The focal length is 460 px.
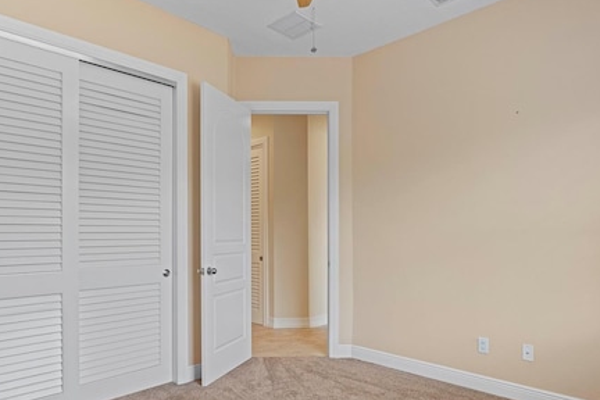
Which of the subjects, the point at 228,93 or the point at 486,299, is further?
the point at 228,93

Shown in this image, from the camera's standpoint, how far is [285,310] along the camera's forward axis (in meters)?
5.34

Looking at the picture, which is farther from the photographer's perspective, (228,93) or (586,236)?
(228,93)

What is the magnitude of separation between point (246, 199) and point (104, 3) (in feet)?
5.73

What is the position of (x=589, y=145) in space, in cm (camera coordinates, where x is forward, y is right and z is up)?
(279, 173, 32)

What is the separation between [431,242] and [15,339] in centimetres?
287

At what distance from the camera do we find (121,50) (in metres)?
3.15

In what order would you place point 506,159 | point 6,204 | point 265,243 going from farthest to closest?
point 265,243 → point 506,159 → point 6,204

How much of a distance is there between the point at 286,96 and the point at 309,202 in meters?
1.61

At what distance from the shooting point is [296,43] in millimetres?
3881

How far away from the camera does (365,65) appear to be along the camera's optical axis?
13.4 feet

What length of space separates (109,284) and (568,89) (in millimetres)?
3176

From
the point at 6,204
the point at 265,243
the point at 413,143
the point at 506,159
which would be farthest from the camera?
the point at 265,243

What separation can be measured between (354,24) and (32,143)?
93.4 inches

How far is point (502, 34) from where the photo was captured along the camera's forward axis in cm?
324

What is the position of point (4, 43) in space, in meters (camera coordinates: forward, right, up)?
(2.61, -1.64, 0.86)

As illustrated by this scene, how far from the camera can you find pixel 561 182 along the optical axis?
2890 mm

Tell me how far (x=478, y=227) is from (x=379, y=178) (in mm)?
960

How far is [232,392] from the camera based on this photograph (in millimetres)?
3113

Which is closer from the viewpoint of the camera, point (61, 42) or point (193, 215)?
point (61, 42)

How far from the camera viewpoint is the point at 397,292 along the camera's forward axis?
3784 mm

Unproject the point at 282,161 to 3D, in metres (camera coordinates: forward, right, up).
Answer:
(5.46, -0.21, 0.44)

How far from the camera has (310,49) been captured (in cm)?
400
